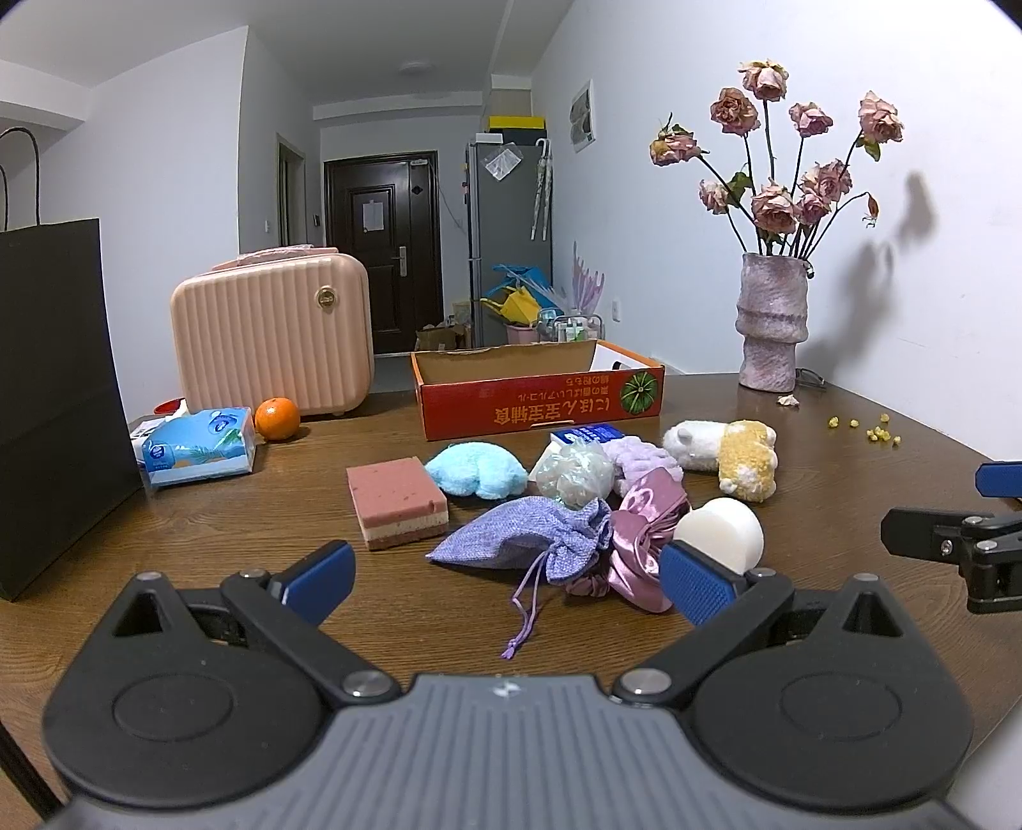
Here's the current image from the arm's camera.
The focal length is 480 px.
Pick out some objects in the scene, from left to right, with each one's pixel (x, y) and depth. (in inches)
blue tissue pack: [204, 444], 18.3 in
orange fruit: [276, 419], 22.8 in
pink suitcase: [294, 324], 24.2 in
light blue plush toy: [485, 470], 16.8 in
red cardboard box: [513, 388], 22.9 in
purple drawstring pouch: [540, 535], 11.6 in
crumpled clear plastic bag: [580, 473], 15.8 in
blue tissue pack: [603, 433], 20.5 in
lavender plush toy: [633, 458], 16.0 in
pink satin pouch: [648, 515], 13.0 in
white round object: [727, 530], 11.1 in
white and yellow plush: [743, 455], 15.8 in

